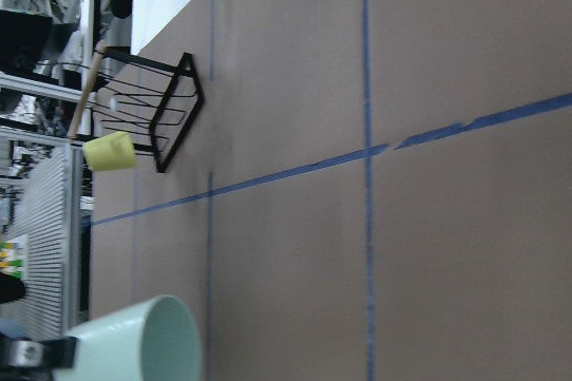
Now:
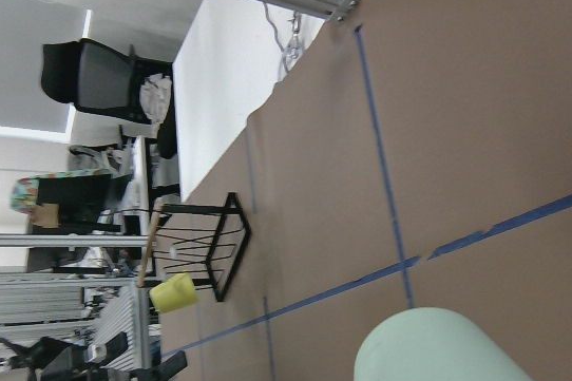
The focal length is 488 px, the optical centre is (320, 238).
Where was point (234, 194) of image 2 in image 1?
[191, 56]
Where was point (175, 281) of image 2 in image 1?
[113, 138]
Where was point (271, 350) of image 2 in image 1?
[210, 229]
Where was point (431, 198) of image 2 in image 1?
[411, 82]
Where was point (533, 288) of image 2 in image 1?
[501, 190]
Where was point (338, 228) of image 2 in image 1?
[302, 105]
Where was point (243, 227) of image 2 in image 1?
[196, 93]
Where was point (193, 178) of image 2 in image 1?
[146, 34]
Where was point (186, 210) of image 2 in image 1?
[133, 62]
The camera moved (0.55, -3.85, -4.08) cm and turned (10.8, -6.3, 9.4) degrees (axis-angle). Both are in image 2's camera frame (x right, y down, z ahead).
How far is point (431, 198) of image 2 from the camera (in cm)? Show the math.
Match in image 1: (411, 82)
Lens distortion: small
Without the rotation = (411, 82) rotated by (-10.8, 6.3, -9.4) degrees = (443, 159)
Shift in y = 159 − 198 = -39 px
Pixels from centre = 159 − 238 = -79 px
Depth = (focal length × move down − pixels from centre × move ahead) ÷ shift = (488 × (-3.85) − (-79) × (-4.08)) ÷ (-39) = (-1878.8 − 322.32) ÷ (-39) = -2201.12 ÷ (-39) = 56.4 cm
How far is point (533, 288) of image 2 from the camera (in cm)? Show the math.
Match in image 1: (501, 190)
Lens distortion: small
Without the rotation = (501, 190) rotated by (-10.8, 6.3, -9.4) degrees = (560, 247)
Shift in y = 247 − 288 = -41 px
Pixels from centre = 247 − 238 = 9 px
Depth = (focal length × move down − pixels from centre × move ahead) ÷ shift = (488 × (-3.85) − 9 × (-4.08)) ÷ (-41) = (-1878.8 − (-36.72)) ÷ (-41) = -1842.08 ÷ (-41) = 44.9 cm
